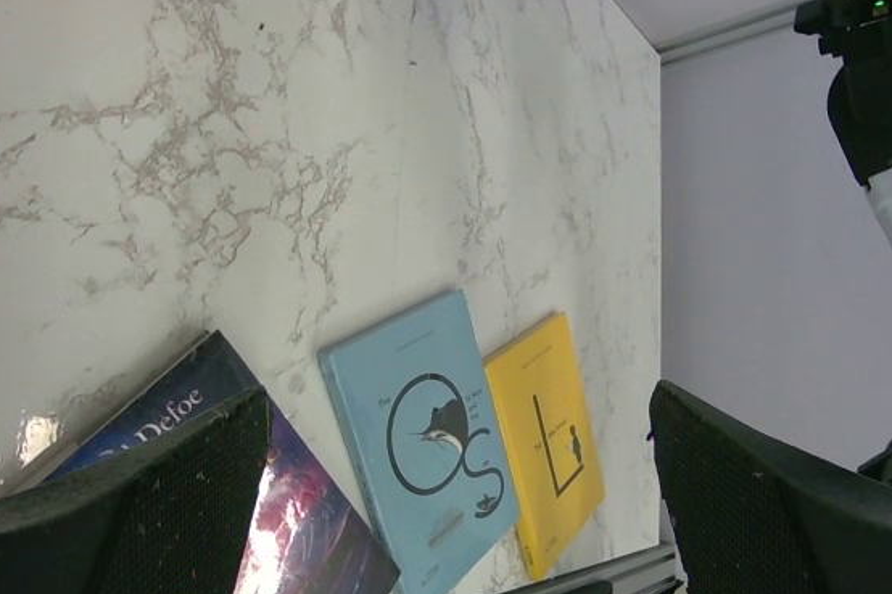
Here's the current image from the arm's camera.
(1) Left of the end effector or right of it, where's the pale blue book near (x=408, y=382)?
Solution: Left
(2) What is the depth gap between the gripper fingertips and the pale blue book, along the approach direction only?
Solution: ~17.9 centimeters
